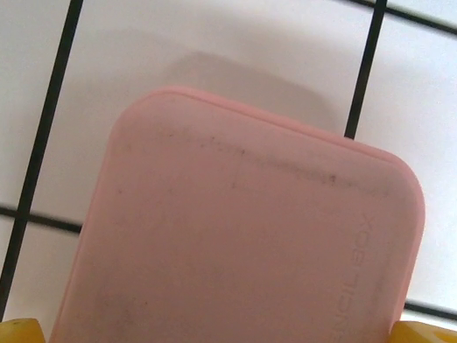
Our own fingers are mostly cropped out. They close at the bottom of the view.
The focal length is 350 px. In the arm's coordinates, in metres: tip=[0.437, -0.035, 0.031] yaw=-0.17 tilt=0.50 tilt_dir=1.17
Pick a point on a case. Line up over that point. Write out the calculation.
Case: pixel (238, 262)
Going straight down, the gripper lands at: (215, 338)
Error right in the picture ≈ 0.006 m
Error up in the picture ≈ 0.020 m
Picture right, in the arm's axes = (cos(yaw), sin(yaw)) = (cos(-0.17), sin(-0.17)) = (0.986, -0.169)
Picture up, in the arm's axes = (-sin(yaw), cos(yaw)) = (0.169, 0.986)
Move = error right · picture right + error up · picture up = 0.006 · (0.986, -0.169) + 0.020 · (0.169, 0.986) = (0.009, 0.019) m
New position = tip + move = (0.437, -0.035) + (0.009, 0.019) = (0.446, -0.016) m
Length of the move = √(0.009² + 0.019²) = 0.021 m
Lined up before moving (within 0.02 m)? 0.021 ≥ 0.02, so no
